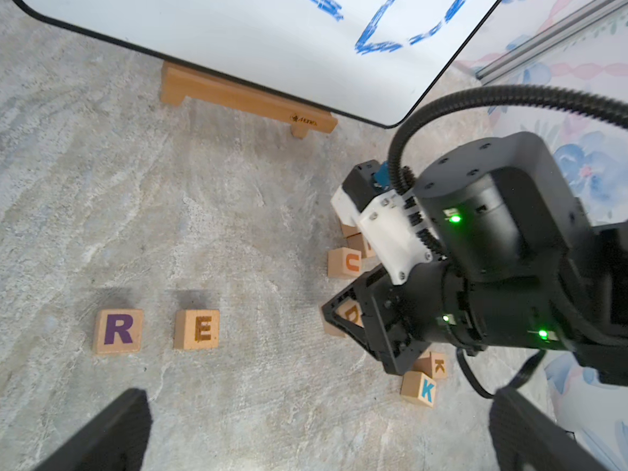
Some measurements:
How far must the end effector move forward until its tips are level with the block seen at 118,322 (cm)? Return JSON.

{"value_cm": 13.8}

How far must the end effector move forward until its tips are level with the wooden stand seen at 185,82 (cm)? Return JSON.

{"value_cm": 27.2}

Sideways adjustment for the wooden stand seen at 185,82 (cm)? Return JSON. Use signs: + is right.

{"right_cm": -12.3}

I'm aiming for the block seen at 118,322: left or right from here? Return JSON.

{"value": "left"}

